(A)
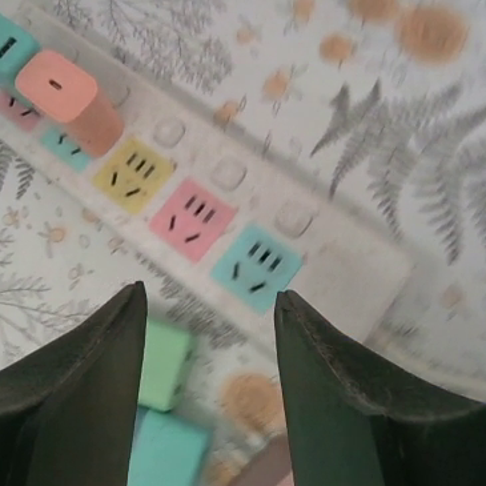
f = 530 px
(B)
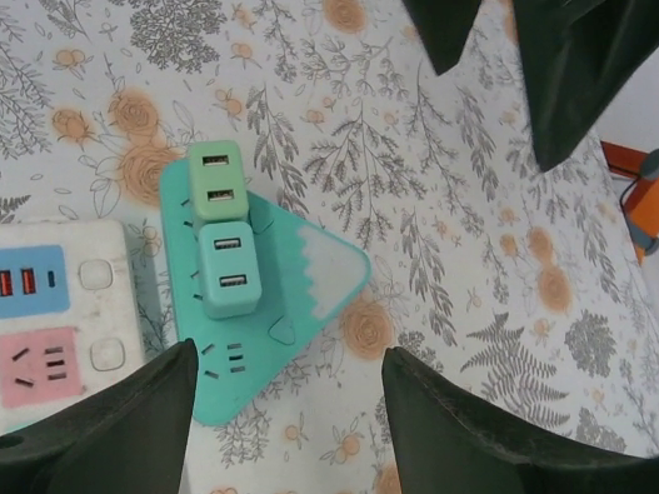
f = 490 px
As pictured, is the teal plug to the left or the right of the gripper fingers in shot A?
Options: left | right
left
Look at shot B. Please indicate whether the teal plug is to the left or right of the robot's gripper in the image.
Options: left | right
left
